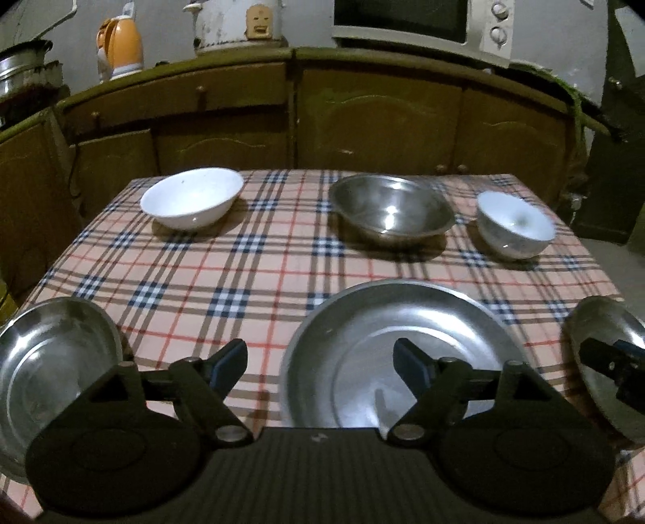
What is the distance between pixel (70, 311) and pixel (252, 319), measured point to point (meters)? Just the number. 0.208
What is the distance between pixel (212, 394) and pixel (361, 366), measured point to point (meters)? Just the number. 0.184
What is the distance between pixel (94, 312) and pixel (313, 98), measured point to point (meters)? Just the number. 0.589
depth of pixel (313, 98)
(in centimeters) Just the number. 58.4
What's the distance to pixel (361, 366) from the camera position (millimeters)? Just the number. 245
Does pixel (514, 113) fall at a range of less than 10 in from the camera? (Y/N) N.
